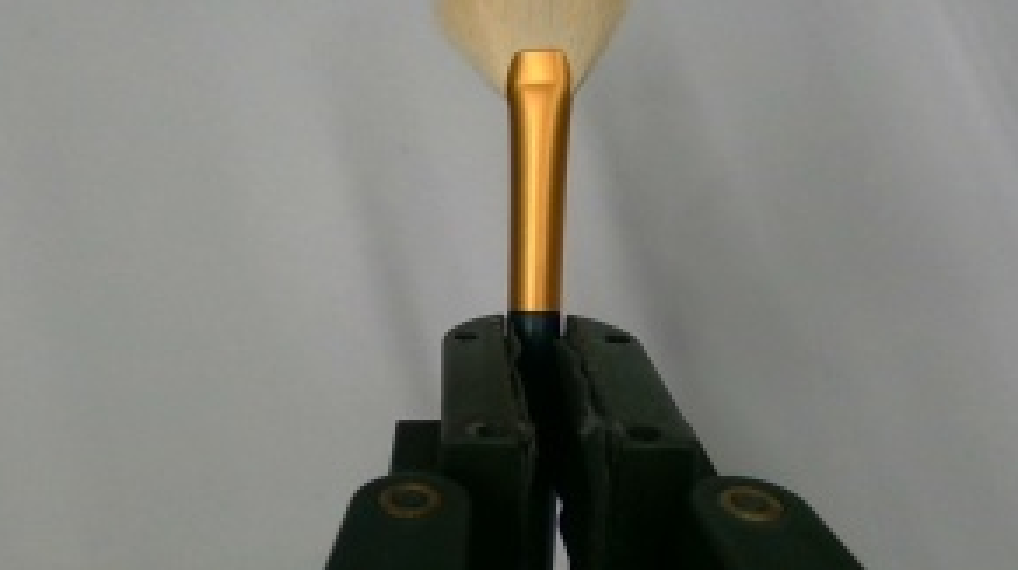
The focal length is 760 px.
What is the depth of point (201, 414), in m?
0.168
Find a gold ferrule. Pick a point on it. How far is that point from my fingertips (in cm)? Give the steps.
Where the fingertips would meet: at (517, 366), depth ≈ 11.2 cm
Gold ferrule: at (536, 85), depth ≈ 8.2 cm
Ahead = object depth − fingertip depth = 8.2 − 11.2 = -3.0 cm
Right of the fingertips ≈ 0.0 cm
Down from the fingertips ≈ -3.2 cm
Distance = √(ahead² + right² + down²) = √((-3.0)² + 0.0² + (-3.2)²) = 4.4 cm
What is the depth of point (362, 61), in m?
0.182
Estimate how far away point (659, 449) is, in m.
0.069
